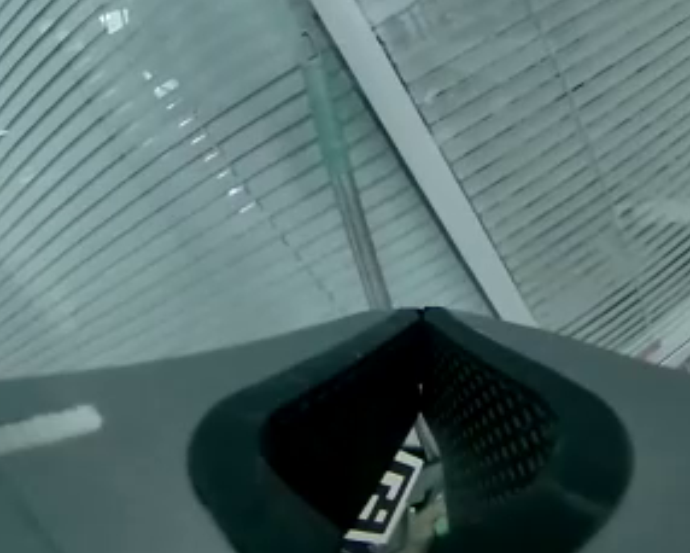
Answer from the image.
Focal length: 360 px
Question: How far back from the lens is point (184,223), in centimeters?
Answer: 40.6 centimeters.

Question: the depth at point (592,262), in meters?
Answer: 0.422 meters.

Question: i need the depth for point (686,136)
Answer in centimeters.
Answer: 31.5 centimeters.

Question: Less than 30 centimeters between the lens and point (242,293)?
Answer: No.

